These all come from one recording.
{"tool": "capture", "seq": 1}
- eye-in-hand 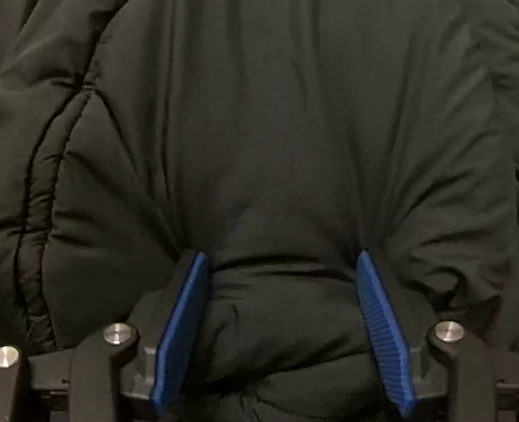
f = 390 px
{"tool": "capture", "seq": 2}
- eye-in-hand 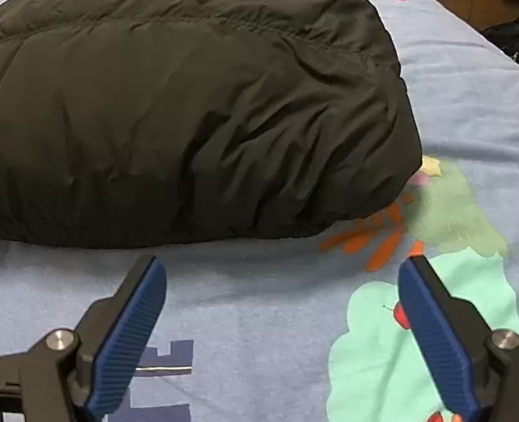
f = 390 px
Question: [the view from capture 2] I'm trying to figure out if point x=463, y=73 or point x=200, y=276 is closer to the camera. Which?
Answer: point x=200, y=276

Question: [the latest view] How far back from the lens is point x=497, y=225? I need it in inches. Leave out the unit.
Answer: 11.1

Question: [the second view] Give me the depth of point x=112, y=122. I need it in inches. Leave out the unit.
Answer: 9.4

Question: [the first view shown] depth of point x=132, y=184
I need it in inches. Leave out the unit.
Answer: 4.3

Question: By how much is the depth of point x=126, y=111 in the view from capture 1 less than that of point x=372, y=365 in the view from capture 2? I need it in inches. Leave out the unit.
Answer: 4.8

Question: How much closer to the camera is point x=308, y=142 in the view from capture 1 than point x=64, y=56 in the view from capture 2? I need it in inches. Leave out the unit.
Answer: 5.6

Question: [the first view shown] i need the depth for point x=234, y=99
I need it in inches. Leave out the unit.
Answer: 4.4

